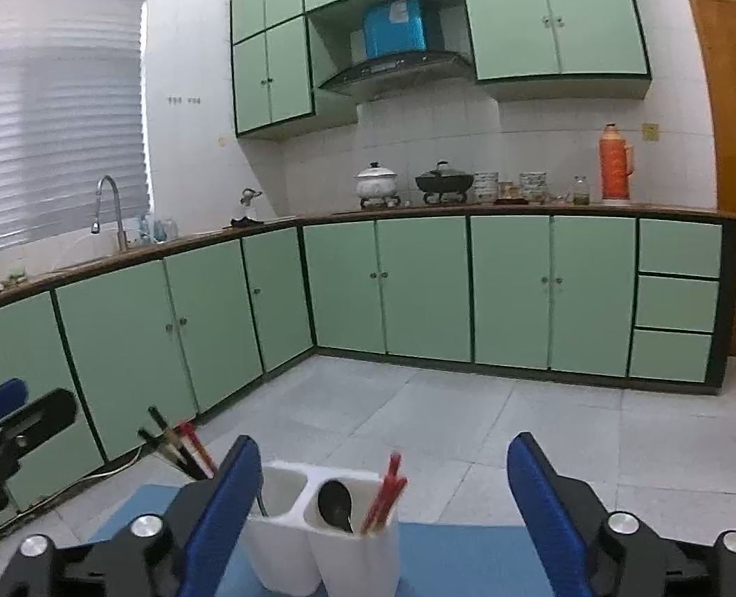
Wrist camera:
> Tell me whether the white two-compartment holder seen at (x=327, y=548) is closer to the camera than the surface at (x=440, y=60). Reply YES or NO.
YES
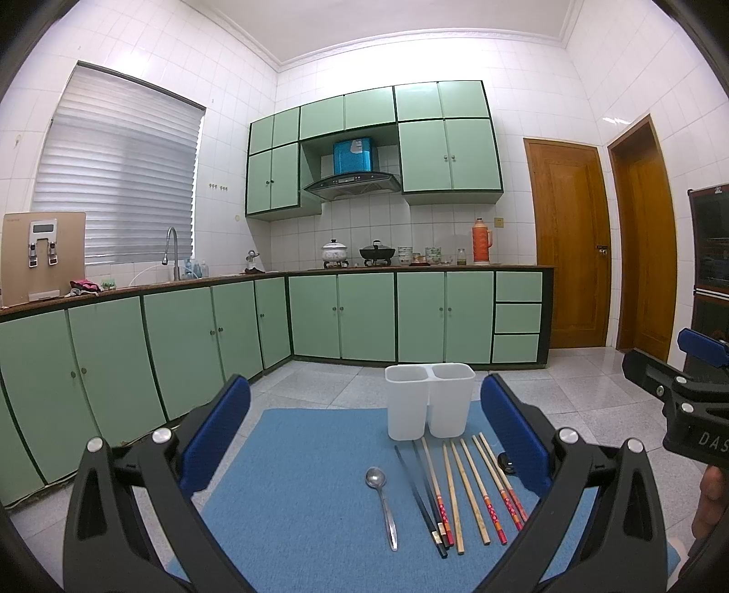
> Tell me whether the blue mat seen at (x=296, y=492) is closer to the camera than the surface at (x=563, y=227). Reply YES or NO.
YES
